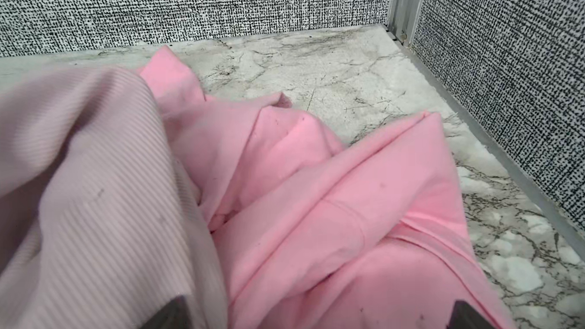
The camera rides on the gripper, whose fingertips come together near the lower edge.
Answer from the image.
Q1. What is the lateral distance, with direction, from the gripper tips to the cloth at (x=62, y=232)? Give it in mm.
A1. left 78

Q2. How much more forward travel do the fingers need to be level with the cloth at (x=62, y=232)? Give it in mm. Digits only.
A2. 9

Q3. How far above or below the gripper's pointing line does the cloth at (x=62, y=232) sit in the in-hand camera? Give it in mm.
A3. up 27

